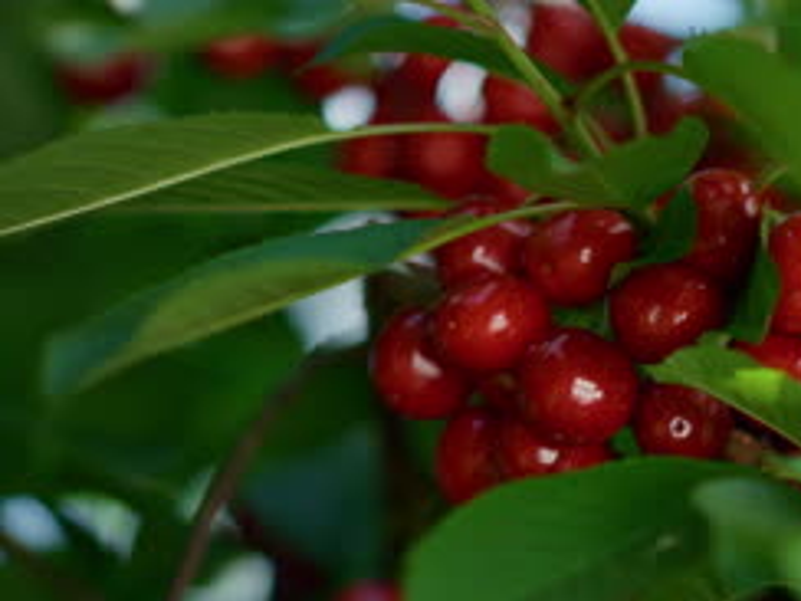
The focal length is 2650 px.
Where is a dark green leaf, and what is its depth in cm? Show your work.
Location: (224, 297)
Opposite edges: (47, 366), (434, 221)
Span in pixels = √((434 - 47)² + (366 - 221)²) = 413 px
Real span ≈ 6.8 cm
Distance from the camera = focal length · real span / span in pixels = 2650 · 6.8 / 413 = 43.6 cm
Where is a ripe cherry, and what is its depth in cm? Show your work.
Location: (576, 389)
Opposite edges: (517, 369), (631, 405)
Span in pixels = √((631 - 517)² + (405 - 369)²) = 120 px
Real span ≈ 2.2 cm
Distance from the camera = focal length · real span / span in pixels = 2650 · 2.2 / 120 = 48.6 cm
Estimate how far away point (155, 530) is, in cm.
69.3
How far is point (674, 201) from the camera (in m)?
0.472
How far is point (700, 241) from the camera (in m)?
0.480
